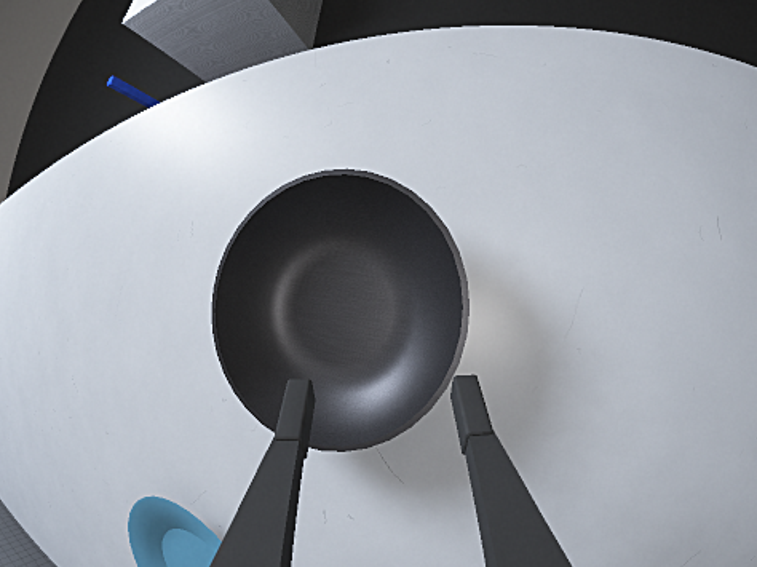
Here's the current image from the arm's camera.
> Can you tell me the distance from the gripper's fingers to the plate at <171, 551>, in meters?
0.289 m
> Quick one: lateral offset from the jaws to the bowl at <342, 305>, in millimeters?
21 mm left
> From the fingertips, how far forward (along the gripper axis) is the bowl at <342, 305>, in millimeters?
85 mm
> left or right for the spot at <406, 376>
Right
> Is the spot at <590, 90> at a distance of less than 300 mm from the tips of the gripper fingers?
Yes
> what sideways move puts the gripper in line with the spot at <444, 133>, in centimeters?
3.8 cm right
